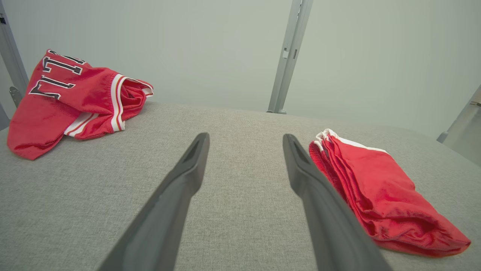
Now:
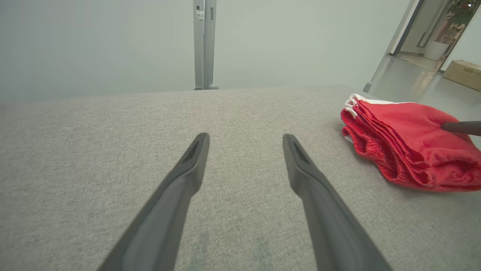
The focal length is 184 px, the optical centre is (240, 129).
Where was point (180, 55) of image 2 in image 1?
[262, 84]
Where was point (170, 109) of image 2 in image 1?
[264, 125]
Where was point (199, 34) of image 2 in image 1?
[281, 69]
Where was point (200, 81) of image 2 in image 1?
[273, 106]
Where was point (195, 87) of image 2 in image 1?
[267, 110]
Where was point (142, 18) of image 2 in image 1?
[242, 54]
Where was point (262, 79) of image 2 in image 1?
[328, 112]
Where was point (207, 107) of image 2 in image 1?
[290, 128]
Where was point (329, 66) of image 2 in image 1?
[401, 109]
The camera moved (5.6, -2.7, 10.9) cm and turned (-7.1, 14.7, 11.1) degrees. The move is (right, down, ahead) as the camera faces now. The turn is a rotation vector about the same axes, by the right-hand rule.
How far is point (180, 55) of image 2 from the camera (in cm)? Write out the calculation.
Match in image 1: (262, 84)
Lens distortion: small
Without the rotation = (262, 84) rotated by (7.1, -14.7, -11.1) degrees = (203, 60)
Parallax in x = 203 − 180 = 23 px
Pixels from centre = 203 − 240 = -37 px
Depth = (focal length × move right − pixels from centre × move ahead) ÷ parallax = (184 × 5.6 − (-37) × 10.9) ÷ 23 = (1030.4 − (-403.3)) ÷ 23 = 1433.7 ÷ 23 = 62.3 cm
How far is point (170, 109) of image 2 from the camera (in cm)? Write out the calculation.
Match in image 1: (264, 125)
Lens distortion: small
Without the rotation = (264, 125) rotated by (7.1, -14.7, -11.1) degrees = (213, 102)
Parallax in x = 213 − 170 = 43 px
Pixels from centre = 213 − 240 = -27 px
Depth = (focal length × move right − pixels from centre × move ahead) ÷ parallax = (184 × 5.6 − (-27) × 10.9) ÷ 43 = (1030.4 − (-294.3)) ÷ 43 = 1324.7 ÷ 43 = 30.8 cm
